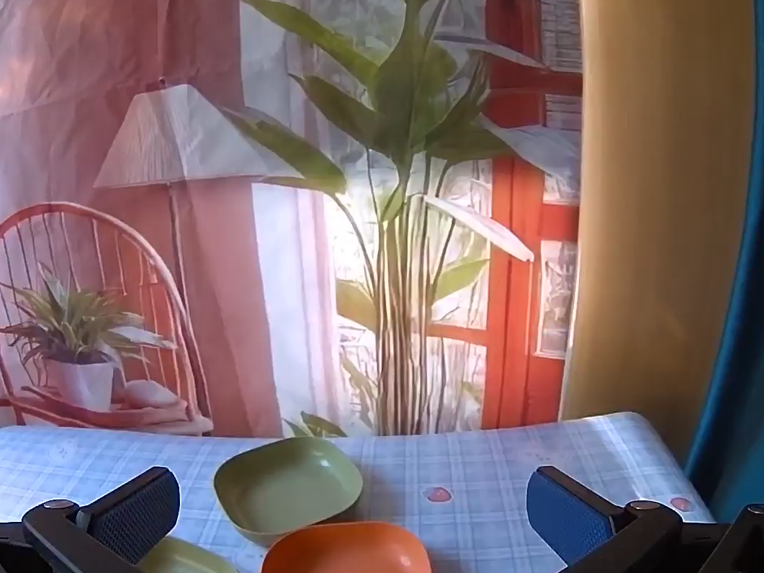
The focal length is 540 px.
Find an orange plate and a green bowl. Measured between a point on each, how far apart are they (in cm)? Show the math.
Orange plate: pixel (327, 570), depth ≈ 46.5 cm
Green bowl: pixel (276, 489), depth ≈ 57.8 cm
Difference in the image plane ≈ 7.8 cm
Depth difference = 57.8 − 46.5 = 11.3 cm
Distance = √(difference in the image plane² + depth difference²) = √(7.8² + 11.3²) = 13.7 cm
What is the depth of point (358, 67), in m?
0.55
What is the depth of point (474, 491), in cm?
55.5
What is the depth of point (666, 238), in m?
0.63
